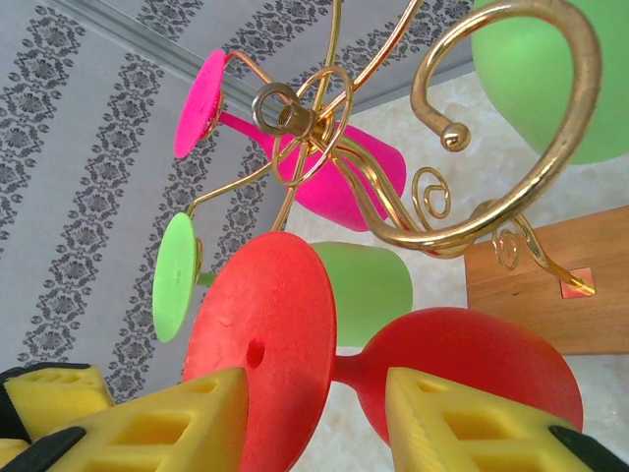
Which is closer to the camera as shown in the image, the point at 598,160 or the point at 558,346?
the point at 598,160

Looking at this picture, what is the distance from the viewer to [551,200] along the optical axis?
39.5 centimetres

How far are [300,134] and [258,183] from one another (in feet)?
2.279

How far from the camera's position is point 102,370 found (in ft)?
2.227

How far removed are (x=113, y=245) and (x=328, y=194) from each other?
1.746 feet

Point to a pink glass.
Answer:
(320, 196)

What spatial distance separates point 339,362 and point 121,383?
0.699 m

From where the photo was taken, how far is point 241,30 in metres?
0.630

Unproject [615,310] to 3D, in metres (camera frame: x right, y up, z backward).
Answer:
(0.244, -0.057, -0.310)

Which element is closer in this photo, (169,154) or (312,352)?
(312,352)

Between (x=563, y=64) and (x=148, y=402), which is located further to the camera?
(x=563, y=64)

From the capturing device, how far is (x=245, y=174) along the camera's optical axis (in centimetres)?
83.1

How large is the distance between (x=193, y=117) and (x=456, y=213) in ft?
1.131

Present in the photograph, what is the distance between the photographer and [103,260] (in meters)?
0.675

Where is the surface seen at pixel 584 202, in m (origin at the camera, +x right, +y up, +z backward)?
(0.261, 0.037, -0.370)

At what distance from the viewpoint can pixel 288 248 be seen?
0.377 feet

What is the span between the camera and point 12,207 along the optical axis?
598 millimetres

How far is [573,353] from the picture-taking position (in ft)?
1.069
